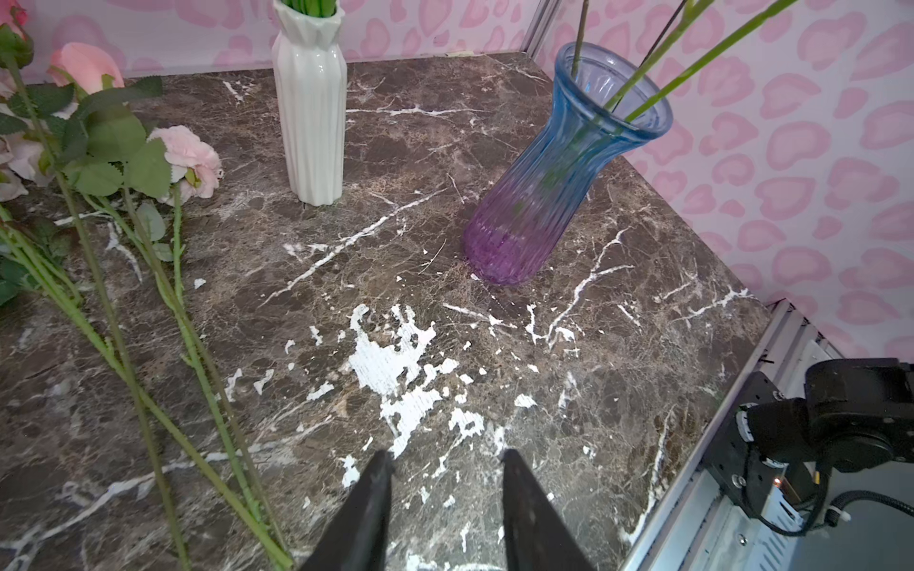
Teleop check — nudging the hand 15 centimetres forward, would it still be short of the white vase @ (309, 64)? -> Yes.
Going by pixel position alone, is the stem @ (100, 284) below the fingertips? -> No.
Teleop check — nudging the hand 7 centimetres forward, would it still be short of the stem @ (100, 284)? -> Yes.
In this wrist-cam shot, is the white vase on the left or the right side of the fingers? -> Left.
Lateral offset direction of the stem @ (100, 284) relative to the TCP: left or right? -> Left.
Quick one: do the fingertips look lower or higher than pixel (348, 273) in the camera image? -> Lower.
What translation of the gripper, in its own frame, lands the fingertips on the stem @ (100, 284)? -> Left by 29.8 centimetres / down by 3.6 centimetres / forward by 18.3 centimetres.
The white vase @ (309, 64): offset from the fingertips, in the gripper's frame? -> Left by 10.8 centimetres / up by 11.9 centimetres / forward by 23.7 centimetres.
